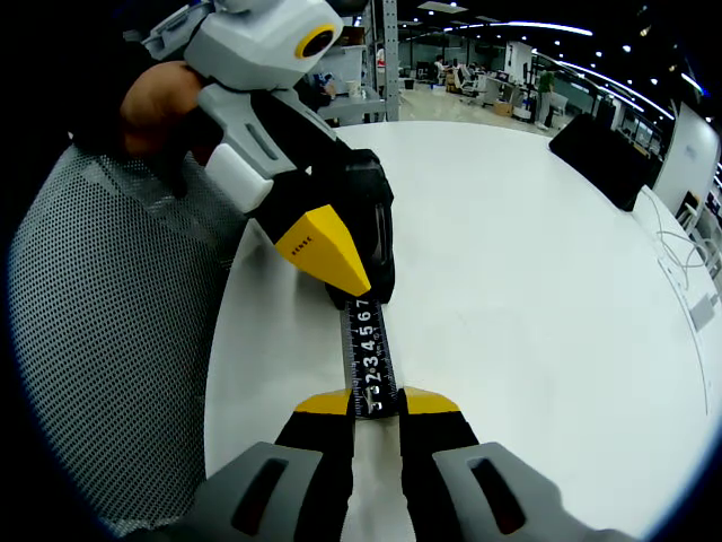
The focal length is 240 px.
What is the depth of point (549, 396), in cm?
10.8
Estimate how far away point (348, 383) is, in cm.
13.0
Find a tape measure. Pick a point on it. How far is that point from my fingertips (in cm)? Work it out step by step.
Where the fingertips would meet: pixel (377, 387), depth ~ 12.5 cm
Tape measure: pixel (367, 355), depth ~ 12.7 cm
Ahead = object depth - fingertip depth = 12.7 - 12.5 = 0.2 cm
Right of the fingertips ~ -0.6 cm
Down from the fingertips ~ -1.9 cm
Straight-line distance = sqrt(ahead**2 + right**2 + down**2) = sqrt(0.2**2 + (-0.6)**2 + (-1.9)**2) = 2.0 cm
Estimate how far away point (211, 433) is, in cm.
10.6
